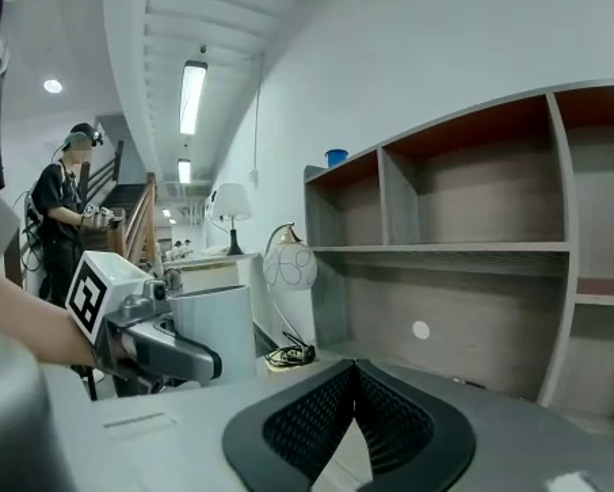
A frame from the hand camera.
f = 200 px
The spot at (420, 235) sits 44 centimetres from the camera.
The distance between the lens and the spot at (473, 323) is 32 centimetres.
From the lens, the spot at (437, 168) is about 39 centimetres away.
